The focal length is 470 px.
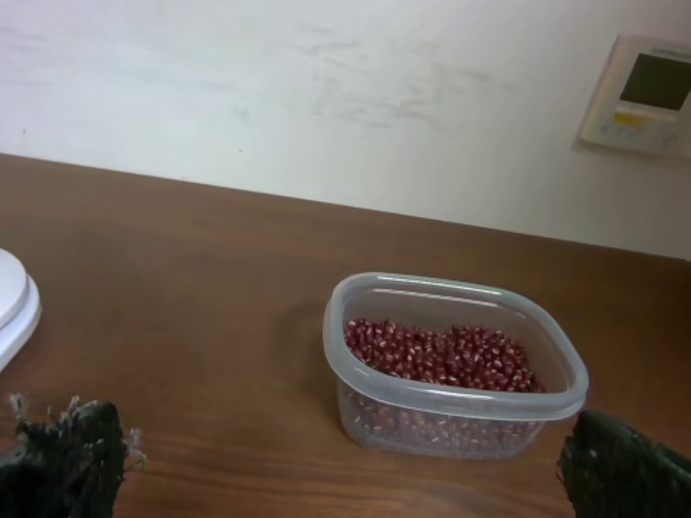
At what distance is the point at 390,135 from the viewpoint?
585 millimetres

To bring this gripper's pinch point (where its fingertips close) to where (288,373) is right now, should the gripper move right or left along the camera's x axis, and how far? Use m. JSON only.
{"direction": "left", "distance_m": 0.043}

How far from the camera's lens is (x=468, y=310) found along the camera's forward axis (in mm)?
347

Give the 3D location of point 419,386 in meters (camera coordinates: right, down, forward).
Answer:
(0.040, 0.068, 0.250)

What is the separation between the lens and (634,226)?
0.654 metres

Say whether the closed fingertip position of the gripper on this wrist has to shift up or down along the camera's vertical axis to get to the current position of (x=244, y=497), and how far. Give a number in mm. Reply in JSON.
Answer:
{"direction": "down", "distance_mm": 97}

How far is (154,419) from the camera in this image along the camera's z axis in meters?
0.290

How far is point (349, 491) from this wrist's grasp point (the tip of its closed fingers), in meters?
0.202

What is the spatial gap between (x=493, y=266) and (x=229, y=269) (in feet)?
0.991

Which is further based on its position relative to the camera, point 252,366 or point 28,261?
point 28,261

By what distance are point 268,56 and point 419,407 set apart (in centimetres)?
44.4

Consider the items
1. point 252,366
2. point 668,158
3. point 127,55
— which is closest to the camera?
point 252,366

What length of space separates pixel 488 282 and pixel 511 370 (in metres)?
0.207

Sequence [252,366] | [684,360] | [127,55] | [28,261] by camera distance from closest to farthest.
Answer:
[252,366] → [28,261] → [684,360] → [127,55]

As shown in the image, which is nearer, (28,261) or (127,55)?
(28,261)

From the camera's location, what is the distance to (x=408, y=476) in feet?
0.937

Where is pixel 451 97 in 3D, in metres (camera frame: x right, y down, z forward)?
(0.128, -0.196, 0.562)

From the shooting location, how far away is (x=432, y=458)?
300 mm

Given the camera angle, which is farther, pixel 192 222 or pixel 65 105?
pixel 65 105

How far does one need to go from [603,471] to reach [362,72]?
53.1 centimetres

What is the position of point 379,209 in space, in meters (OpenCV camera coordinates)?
(0.046, -0.067, 0.633)

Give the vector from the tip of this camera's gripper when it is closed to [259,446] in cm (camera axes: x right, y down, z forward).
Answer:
(-5.3, 8.0, 19.1)

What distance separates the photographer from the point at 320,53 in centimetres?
53.6

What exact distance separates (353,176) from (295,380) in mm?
337

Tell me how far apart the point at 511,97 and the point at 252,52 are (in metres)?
0.312

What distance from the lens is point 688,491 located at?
0.063m

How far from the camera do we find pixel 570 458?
9.4cm
